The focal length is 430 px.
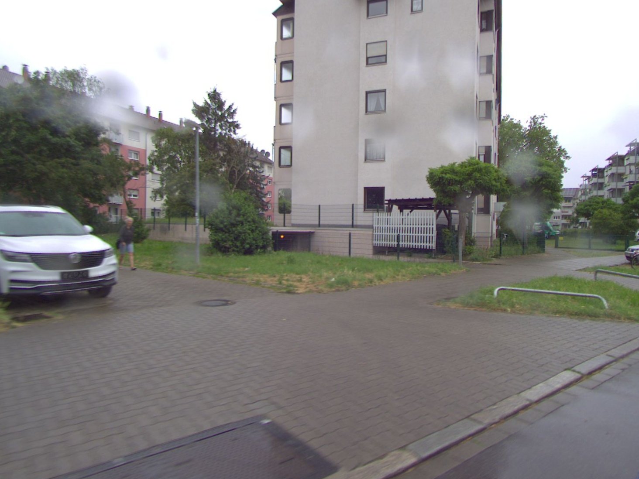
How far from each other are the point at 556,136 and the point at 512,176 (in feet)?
187

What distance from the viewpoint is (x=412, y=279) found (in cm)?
1162

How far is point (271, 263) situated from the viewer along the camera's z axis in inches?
559

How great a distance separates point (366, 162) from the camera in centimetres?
2527

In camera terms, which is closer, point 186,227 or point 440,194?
point 440,194

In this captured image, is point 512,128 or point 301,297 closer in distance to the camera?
point 301,297

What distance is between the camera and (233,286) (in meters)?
10.5

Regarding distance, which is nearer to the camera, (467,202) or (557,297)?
(557,297)

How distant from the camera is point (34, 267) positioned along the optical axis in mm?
7095

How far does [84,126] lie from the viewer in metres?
35.7

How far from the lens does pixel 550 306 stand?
7.70 m

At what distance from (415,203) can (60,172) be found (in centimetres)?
2437

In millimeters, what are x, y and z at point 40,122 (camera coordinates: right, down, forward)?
(-21239, -8554, 33327)

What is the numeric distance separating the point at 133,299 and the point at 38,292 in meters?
1.65

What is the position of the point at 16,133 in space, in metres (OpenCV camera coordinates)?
(-22.01, -7.44, 31.93)

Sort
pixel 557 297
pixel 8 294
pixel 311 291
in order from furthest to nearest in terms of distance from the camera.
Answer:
pixel 311 291
pixel 557 297
pixel 8 294

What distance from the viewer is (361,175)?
83.4 ft

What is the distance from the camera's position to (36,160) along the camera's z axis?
104ft

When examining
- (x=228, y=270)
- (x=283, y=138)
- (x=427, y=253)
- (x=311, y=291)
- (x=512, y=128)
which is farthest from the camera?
(x=512, y=128)

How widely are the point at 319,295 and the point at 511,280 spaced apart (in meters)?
4.95

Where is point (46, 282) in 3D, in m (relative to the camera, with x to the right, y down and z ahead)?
(-4.44, 0.68, 7.17)

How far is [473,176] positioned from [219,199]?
11.1 metres

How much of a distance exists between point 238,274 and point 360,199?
48.0 feet
